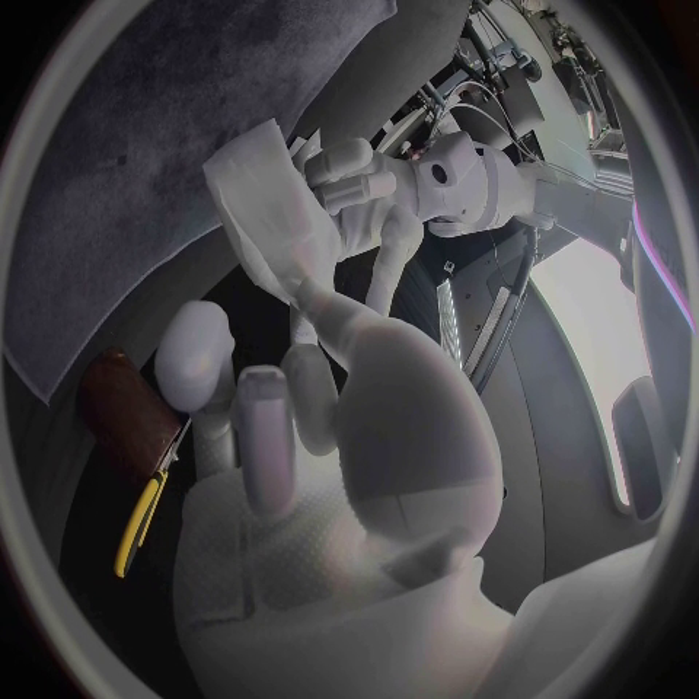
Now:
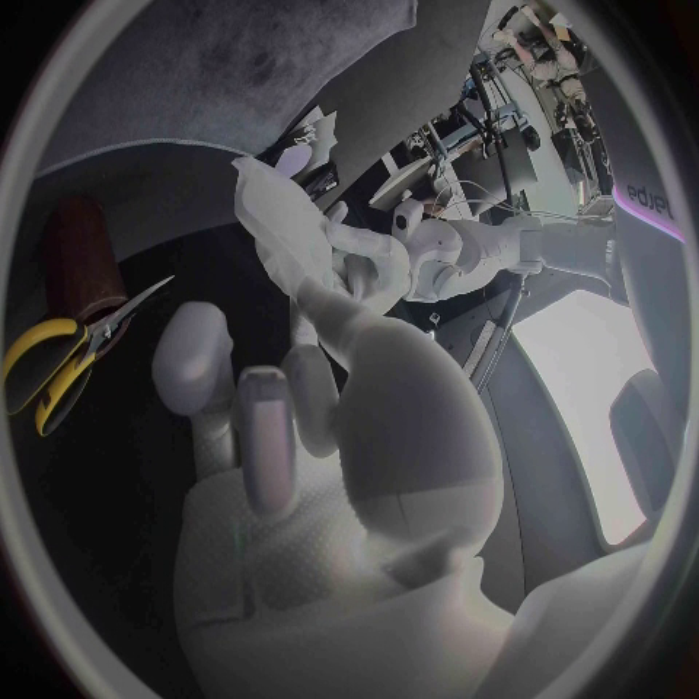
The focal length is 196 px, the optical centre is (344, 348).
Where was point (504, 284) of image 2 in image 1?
[520, 228]
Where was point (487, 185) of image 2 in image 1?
[491, 130]
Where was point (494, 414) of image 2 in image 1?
[515, 364]
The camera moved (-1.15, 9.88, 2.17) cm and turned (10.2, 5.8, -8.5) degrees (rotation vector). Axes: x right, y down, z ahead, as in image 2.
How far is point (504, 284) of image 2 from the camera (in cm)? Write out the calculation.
Same point in image 1: (520, 228)
Lens distortion: too large to triangulate
Depth by eye ≈ 199.6 cm
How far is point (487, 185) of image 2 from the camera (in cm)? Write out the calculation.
Same point in image 1: (491, 130)
Lens distortion: too large to triangulate
Depth by eye ≈ 92.2 cm
